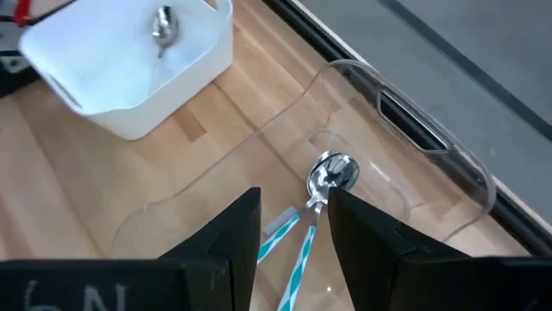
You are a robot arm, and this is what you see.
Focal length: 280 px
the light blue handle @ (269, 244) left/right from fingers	left: 1.6 cm
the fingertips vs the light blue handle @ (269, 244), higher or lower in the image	higher
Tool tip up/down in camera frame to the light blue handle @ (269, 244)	down
